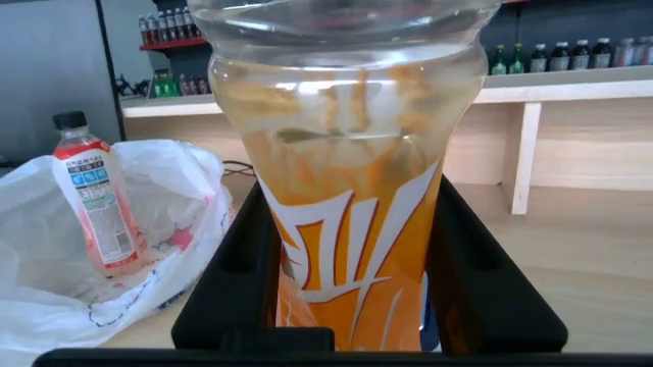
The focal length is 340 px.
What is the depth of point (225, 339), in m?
0.063
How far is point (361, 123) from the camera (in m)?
0.071
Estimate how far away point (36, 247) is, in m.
0.434
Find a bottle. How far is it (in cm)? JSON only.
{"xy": [87, 171], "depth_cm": 37.2}
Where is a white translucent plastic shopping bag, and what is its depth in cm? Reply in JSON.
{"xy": [66, 309], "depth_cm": 34.8}
